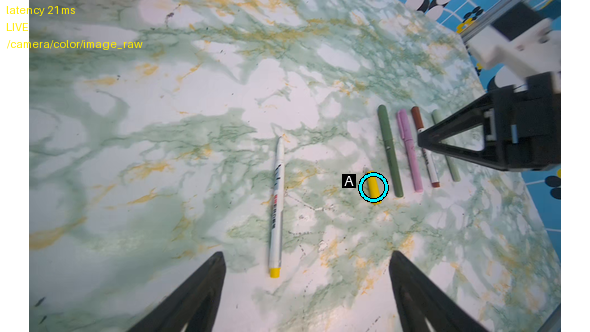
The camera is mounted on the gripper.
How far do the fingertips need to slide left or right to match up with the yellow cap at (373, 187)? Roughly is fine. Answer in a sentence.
Lining my fingers up with the yellow cap at (373, 187) takes a sideways move of 9 centimeters right.
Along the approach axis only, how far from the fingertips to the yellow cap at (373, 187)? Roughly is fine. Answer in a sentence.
Looking down the gripper's axis, the fingertips are behind the yellow cap at (373, 187) by 14 centimeters.
